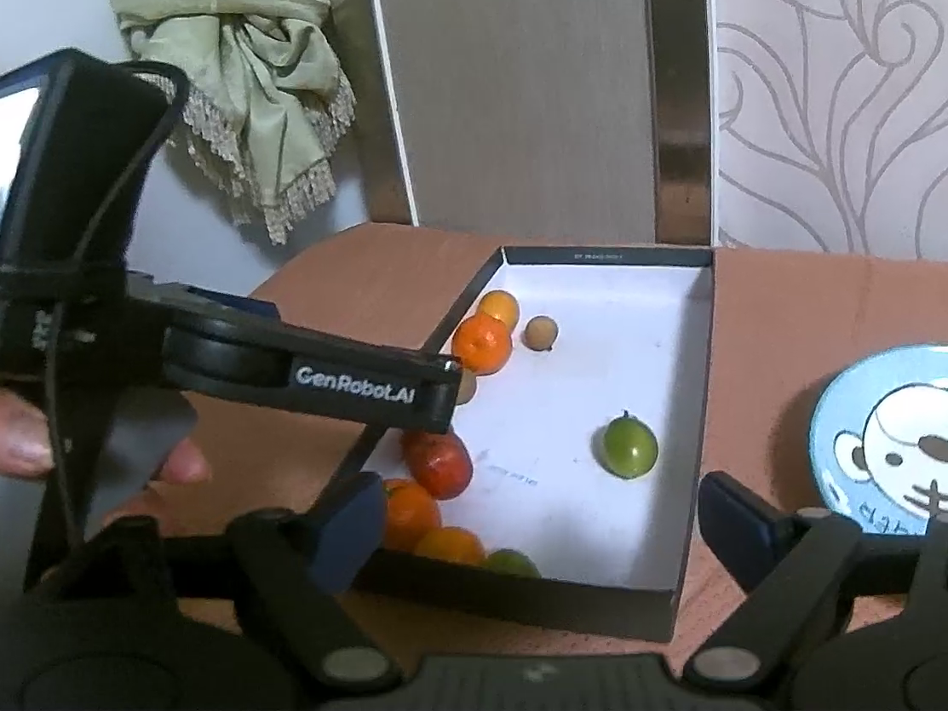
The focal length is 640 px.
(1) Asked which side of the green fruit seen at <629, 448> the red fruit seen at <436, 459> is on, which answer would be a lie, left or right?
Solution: right
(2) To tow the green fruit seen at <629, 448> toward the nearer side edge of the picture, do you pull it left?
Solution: no
